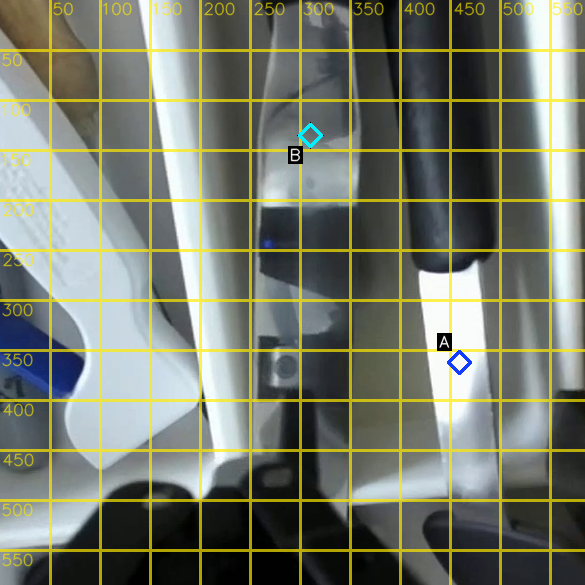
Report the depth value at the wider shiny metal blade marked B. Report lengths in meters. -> 0.205 m, roughly.
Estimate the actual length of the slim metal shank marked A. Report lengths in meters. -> I'd say 0.061 m.
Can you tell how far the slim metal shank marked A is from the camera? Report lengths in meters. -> About 0.205 m from the camera.
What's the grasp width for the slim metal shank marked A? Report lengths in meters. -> Maybe 0.015 m.
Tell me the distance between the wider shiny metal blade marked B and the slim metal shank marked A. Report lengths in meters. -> roughly 0.073 m
